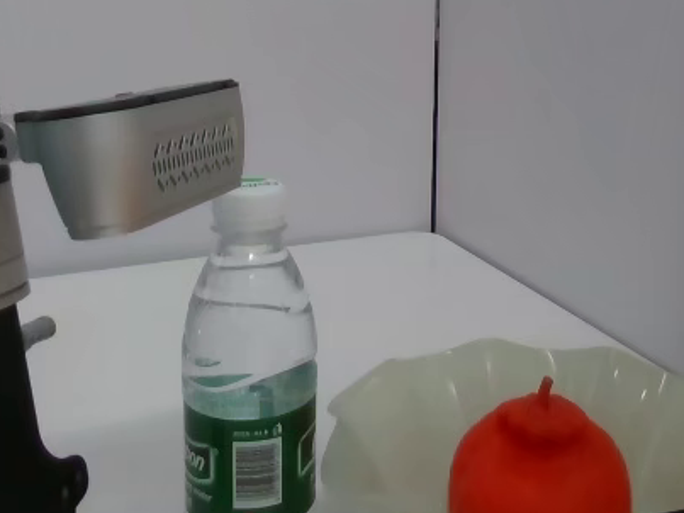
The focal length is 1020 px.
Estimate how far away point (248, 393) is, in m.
0.44
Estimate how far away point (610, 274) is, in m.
0.74
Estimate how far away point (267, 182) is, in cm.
44.7
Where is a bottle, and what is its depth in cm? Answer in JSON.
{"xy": [250, 369], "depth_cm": 43.9}
